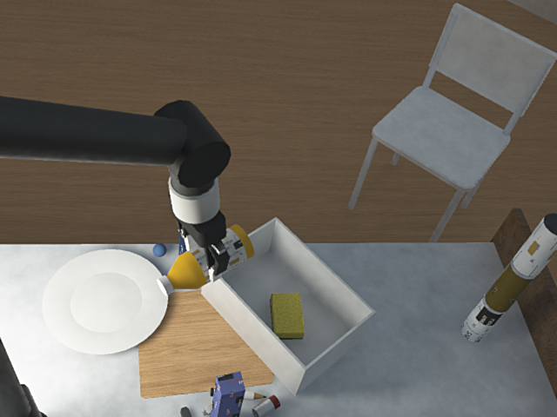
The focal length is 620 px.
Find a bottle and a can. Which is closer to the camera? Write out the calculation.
Bottle: at (196, 264), depth: about 98.3 cm
Can: at (506, 289), depth: about 121.2 cm
Comparison: 98.3 < 121.2
Closer: bottle
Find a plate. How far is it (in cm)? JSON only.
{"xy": [104, 301], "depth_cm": 130.1}
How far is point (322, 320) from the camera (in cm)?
135.0
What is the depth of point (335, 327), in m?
1.344
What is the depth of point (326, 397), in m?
1.244
